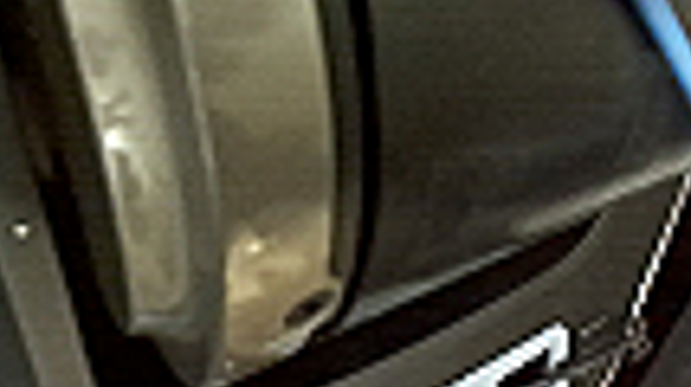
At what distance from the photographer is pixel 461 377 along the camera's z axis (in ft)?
0.800

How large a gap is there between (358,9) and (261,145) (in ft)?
0.067

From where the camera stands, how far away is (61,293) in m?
0.122

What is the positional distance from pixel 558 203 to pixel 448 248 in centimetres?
2.6

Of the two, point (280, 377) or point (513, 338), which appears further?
point (513, 338)

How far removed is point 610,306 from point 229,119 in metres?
0.284

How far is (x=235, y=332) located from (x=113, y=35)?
0.044 m

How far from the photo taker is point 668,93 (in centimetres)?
10.8

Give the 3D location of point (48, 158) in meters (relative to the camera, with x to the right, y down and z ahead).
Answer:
(-0.057, -0.007, 0.115)

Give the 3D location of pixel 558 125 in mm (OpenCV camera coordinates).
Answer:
(36, -11, 95)

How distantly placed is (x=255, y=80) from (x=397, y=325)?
0.461 ft

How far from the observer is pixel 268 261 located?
0.263ft

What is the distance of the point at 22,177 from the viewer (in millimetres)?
110

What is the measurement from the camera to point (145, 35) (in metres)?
0.065

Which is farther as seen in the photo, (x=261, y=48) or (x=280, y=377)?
(x=280, y=377)

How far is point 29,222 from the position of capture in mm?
113

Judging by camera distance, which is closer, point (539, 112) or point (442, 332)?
point (539, 112)

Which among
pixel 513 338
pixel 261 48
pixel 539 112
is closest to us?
pixel 261 48

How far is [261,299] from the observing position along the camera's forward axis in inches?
3.31

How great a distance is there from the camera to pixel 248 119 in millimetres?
69

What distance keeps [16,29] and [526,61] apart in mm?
86

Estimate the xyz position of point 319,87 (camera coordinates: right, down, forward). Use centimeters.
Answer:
(-0.3, -1.3, 7.1)

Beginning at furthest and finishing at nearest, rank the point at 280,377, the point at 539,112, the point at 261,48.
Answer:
the point at 280,377, the point at 539,112, the point at 261,48
